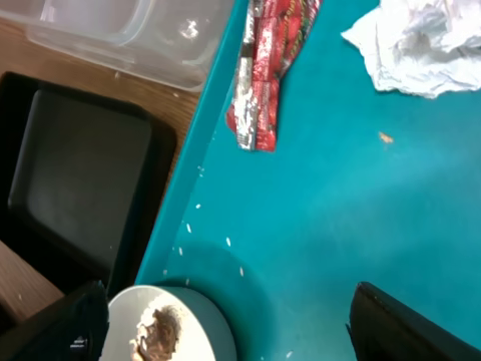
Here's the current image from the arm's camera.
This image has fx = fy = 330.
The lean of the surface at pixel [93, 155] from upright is 89 degrees.
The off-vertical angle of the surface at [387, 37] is 51 degrees.
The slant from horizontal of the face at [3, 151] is 90 degrees.
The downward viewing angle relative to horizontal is 62 degrees.
